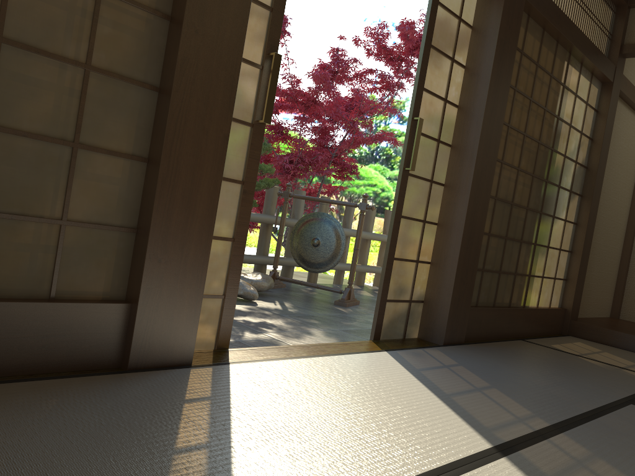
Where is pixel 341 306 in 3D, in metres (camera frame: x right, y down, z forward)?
(0.22, 0.62, 4.97)

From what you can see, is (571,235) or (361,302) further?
(361,302)

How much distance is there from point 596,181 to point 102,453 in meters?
4.67

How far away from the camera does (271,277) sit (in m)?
4.89

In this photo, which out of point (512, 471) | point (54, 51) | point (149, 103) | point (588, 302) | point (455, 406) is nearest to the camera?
point (512, 471)

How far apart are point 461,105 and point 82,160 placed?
7.90 ft

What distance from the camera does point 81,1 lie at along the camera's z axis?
171cm

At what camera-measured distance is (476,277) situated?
3716mm

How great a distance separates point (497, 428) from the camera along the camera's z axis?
6.32 feet

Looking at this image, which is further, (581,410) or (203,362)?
(581,410)

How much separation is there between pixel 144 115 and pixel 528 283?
3.38 m

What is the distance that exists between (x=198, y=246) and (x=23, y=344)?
642 millimetres

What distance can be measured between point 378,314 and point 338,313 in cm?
138

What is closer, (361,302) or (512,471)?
(512,471)

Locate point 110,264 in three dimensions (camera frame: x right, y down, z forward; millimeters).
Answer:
(-711, 91, 1892)

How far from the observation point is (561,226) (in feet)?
15.2

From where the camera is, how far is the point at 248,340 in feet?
10.1

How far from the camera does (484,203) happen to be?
346 centimetres

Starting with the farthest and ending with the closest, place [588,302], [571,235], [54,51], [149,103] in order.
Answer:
[588,302], [571,235], [149,103], [54,51]

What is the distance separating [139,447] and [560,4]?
4140 millimetres

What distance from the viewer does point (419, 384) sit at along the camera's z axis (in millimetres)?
2333

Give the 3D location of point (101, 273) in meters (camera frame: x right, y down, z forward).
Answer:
(-0.74, 0.12, 1.87)

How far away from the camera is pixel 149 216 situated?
1888 millimetres
